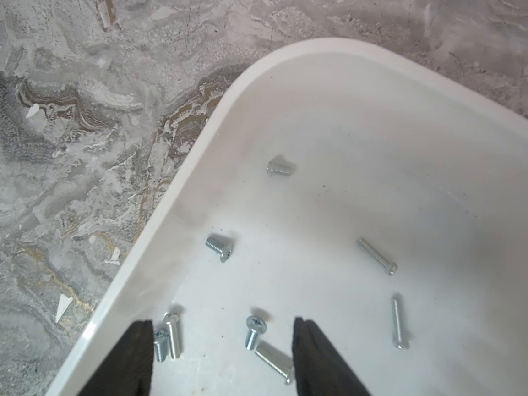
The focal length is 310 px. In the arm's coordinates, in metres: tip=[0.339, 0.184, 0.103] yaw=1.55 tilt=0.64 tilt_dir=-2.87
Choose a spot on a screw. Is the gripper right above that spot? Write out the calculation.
Screw: pixel (400, 341)
Where the gripper would land: (259, 275)
Gap right in the picture ~ 0.076 m
Gap up in the picture ~ -0.028 m
Picture right, in the arm's axes = (cos(yaw), sin(yaw)) = (cos(1.55), sin(1.55)) = (0.021, 1.000)
Picture up, in the arm's axes = (-sin(yaw), cos(yaw)) = (-1.000, 0.021)
Move = gap right * picture right + gap up * picture up = 0.076 * (0.021, 1.000) + (-0.028) * (-1.000, 0.021) = (0.030, 0.075) m
Target = tip + move = (0.339, 0.184) + (0.030, 0.075) = (0.369, 0.259) m
Distance to move = sqrt(0.030**2 + 0.075**2) = 0.081 m
Lined up (within 0.02 m)? 0.081 >= 0.02, so no
